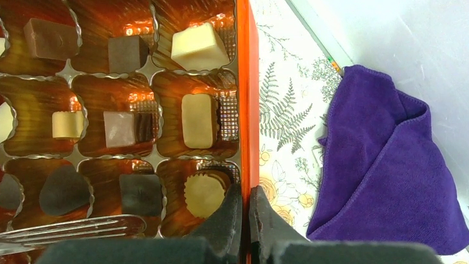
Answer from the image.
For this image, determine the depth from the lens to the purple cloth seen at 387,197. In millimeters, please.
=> roughly 303 millimeters
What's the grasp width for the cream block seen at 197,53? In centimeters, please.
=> roughly 2.8 centimeters
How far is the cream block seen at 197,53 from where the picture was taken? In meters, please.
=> roughly 0.147 meters
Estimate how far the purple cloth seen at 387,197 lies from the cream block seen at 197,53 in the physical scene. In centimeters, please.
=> roughly 25.7 centimeters
